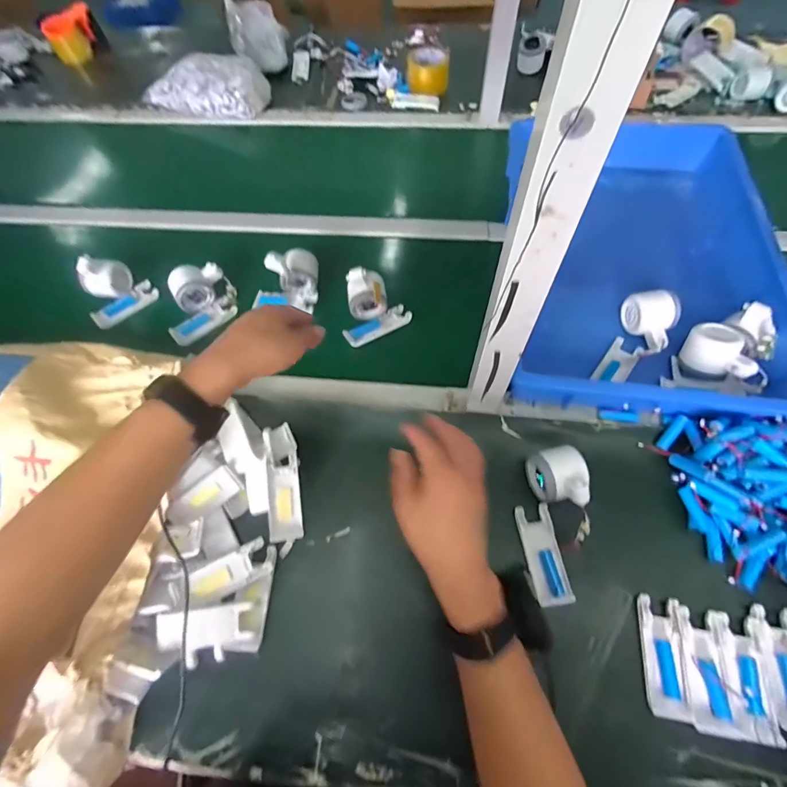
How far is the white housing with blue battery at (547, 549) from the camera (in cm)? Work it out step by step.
Opposite edges: (520, 506), (551, 607)
True span ≈ 12.2 cm
Span in the image = √((551 − 520)² + (607 − 506)²) = 106 px
Focal length ≈ 410 px
Depth = focal length × true span / span in the image = 410 × 12.2 / 106 = 47.2 cm
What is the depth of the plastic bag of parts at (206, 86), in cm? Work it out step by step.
Opposite edges: (145, 91), (271, 99)
True span ≈ 29.3 cm
Span in the image = √((271 − 145)² + (99 − 91)²) = 126 px
Depth = focal length × true span / span in the image = 410 × 29.3 / 126 = 95.3 cm
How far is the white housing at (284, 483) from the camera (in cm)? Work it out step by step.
Opposite edges: (278, 426), (285, 556)
True span ≈ 16.3 cm
Span in the image = √((285 − 278)² + (556 − 426)²) = 130 px
Depth = focal length × true span / span in the image = 410 × 16.3 / 130 = 51.4 cm
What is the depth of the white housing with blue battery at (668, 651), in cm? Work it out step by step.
Opposite edges: (648, 595), (664, 719)
True span ≈ 12.8 cm
Span in the image = √((664 − 648)² + (719 − 595)²) = 125 px
Depth = focal length × true span / span in the image = 410 × 12.8 / 125 = 42.0 cm
